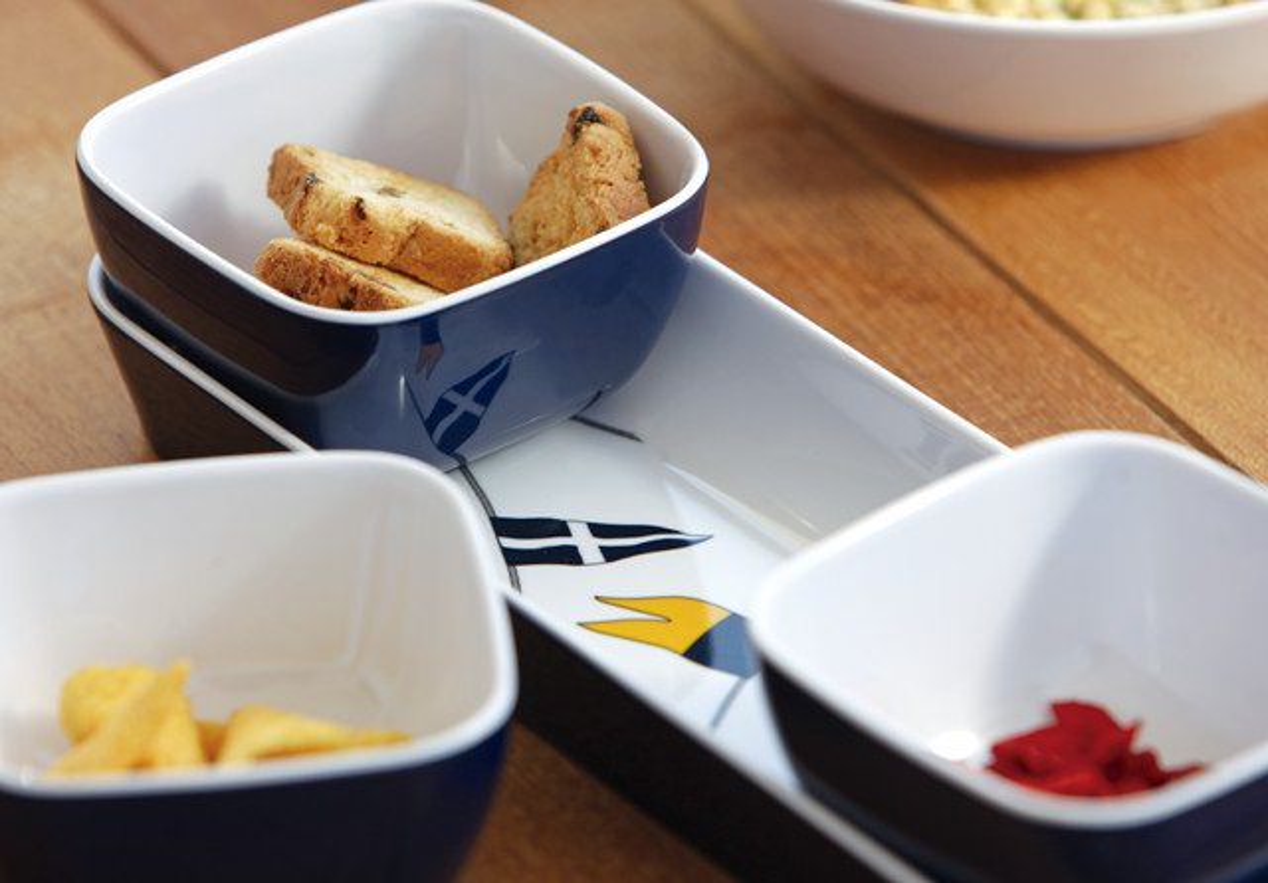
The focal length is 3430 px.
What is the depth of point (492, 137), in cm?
72.0
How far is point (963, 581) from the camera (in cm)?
56.3
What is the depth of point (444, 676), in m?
0.54
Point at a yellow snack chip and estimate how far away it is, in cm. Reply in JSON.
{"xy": [292, 735], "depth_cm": 51.9}
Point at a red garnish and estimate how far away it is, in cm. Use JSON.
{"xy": [1082, 755], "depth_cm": 54.2}
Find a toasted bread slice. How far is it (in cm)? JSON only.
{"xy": [387, 216], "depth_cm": 64.9}
